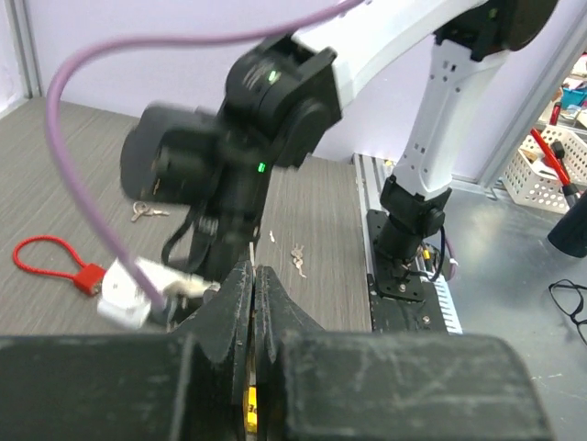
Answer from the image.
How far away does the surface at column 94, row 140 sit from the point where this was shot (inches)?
Looks like 28.8 in.

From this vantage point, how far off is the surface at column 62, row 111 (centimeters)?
Roughly 78.6 cm from the viewpoint.

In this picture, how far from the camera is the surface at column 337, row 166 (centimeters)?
Looks like 85.1 cm.

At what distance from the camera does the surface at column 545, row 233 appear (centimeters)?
Close to 82.0 cm.

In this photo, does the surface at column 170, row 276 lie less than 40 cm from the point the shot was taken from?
Yes.

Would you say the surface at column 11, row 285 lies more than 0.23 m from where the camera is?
Yes.

